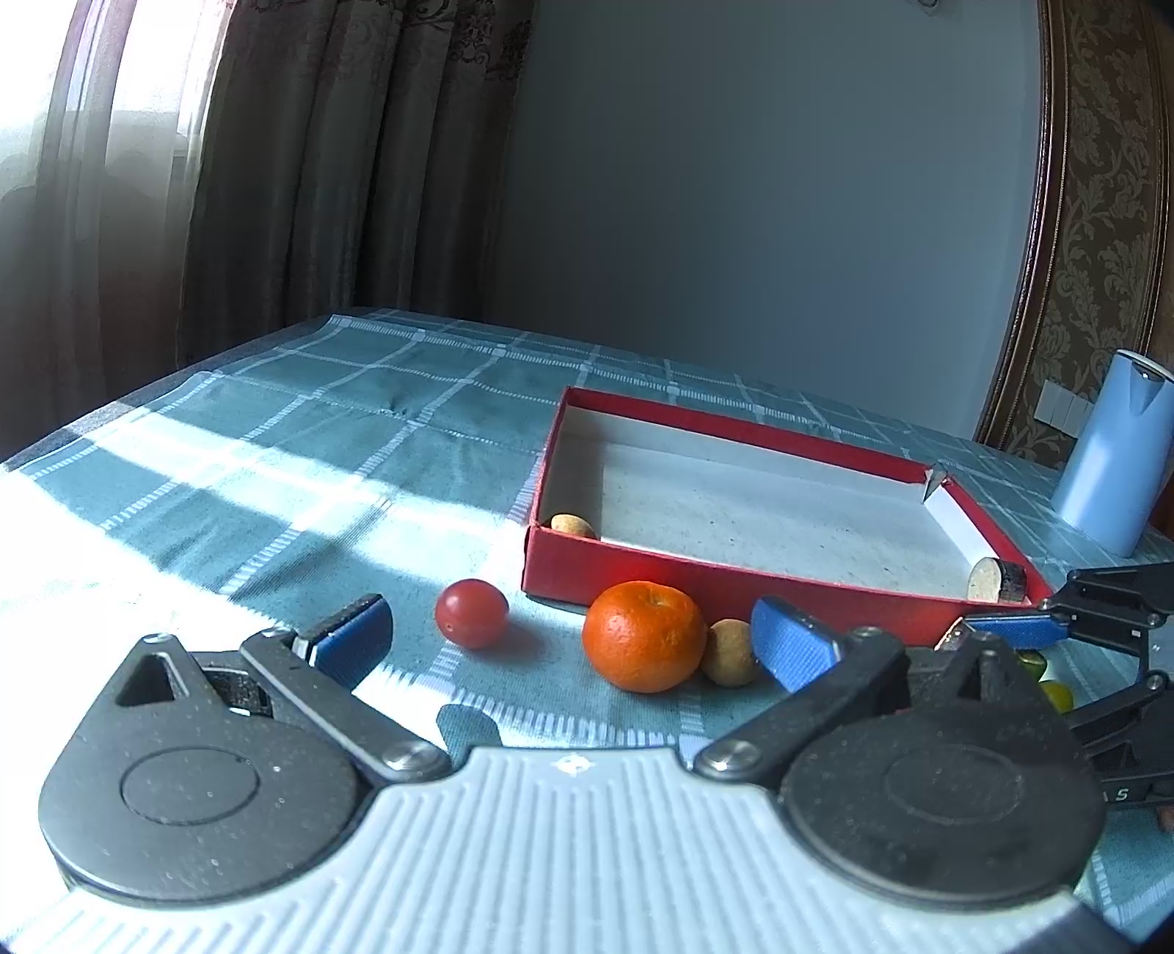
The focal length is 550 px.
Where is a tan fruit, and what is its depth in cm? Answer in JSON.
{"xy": [727, 660], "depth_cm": 18.5}
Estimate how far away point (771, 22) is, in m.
0.890
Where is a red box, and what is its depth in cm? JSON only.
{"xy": [727, 511], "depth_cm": 32.0}
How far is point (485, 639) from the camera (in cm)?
18.5
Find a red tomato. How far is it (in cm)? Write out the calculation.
Pixel: (470, 610)
Opposite edges: (440, 597), (504, 629)
Span in the image = √((504 − 440)² + (629 − 597)²) = 72 px
True span ≈ 2.5 cm
Depth = focal length × true span / span in the image = 550 × 2.5 / 72 = 19.1 cm
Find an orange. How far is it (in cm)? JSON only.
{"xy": [646, 634], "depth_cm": 17.5}
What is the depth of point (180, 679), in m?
0.070
